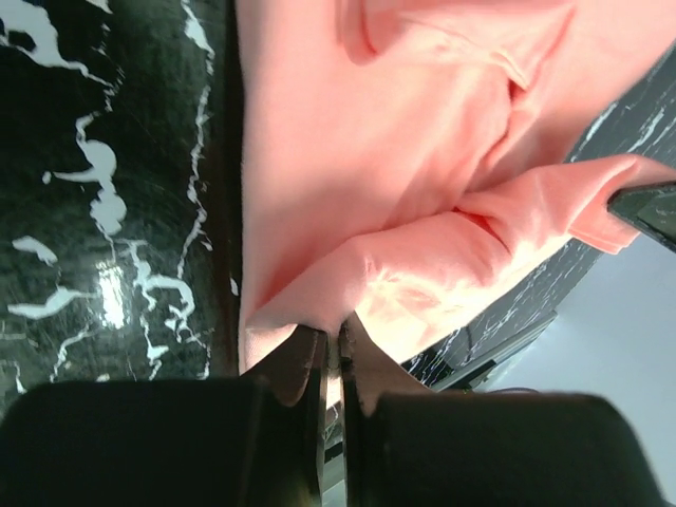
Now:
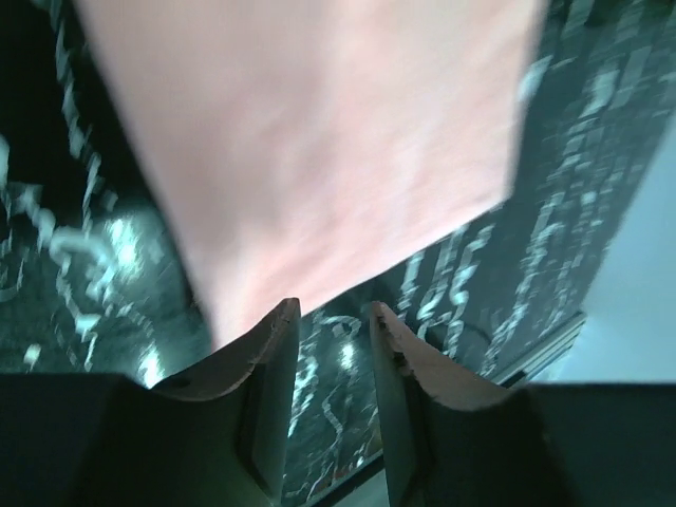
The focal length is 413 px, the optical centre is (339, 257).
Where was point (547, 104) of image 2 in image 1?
[603, 143]
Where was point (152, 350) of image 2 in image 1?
[206, 371]
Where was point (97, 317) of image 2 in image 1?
[165, 347]
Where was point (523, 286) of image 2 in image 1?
[519, 296]
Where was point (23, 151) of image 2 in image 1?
[141, 202]
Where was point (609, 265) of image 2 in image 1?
[590, 274]
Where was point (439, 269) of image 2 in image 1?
hidden
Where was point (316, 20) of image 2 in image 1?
[454, 79]
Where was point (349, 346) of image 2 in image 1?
hidden
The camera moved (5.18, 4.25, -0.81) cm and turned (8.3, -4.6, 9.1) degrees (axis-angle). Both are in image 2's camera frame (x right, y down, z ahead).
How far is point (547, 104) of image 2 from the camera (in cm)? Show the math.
In image 1: (603, 143)
Lens distortion: small
Without the rotation = (603, 143) rotated by (-8.3, 4.6, -9.1) degrees = (624, 158)
Parallax in x = 624 − 547 = 77 px
Pixels from centre = 624 − 339 = 285 px
Depth = (focal length × move right − pixels from centre × move ahead) ÷ parallax = (413 × 5.18 − 285 × (-0.81)) ÷ 77 = (2139.34 − (-230.85)) ÷ 77 = 2370.19 ÷ 77 = 30.8 cm
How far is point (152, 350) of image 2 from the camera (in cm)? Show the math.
In image 1: (206, 371)
Lens distortion: small
Without the rotation = (206, 371) rotated by (-8.3, 4.6, -9.1) degrees = (260, 453)
Parallax in x = 260 − 152 = 108 px
Pixels from centre = 260 − 339 = -79 px
Depth = (focal length × move right − pixels from centre × move ahead) ÷ parallax = (413 × 5.18 − (-79) × (-0.81)) ÷ 108 = (2139.34 − 63.99) ÷ 108 = 2075.35 ÷ 108 = 19.2 cm
